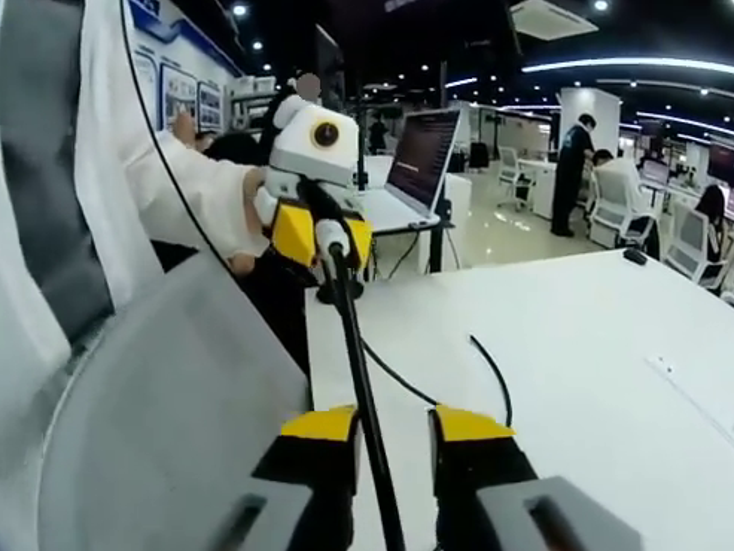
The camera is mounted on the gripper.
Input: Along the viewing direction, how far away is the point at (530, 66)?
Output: Its depth is about 3.996 m.
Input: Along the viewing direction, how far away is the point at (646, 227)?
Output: Its depth is about 1.820 m.
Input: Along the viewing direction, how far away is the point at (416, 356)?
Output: Its depth is about 0.491 m.
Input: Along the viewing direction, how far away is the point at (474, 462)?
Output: Its depth is about 0.072 m.
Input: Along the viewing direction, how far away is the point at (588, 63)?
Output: Its depth is about 3.100 m.
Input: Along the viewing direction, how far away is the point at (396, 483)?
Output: Its depth is about 0.291 m.
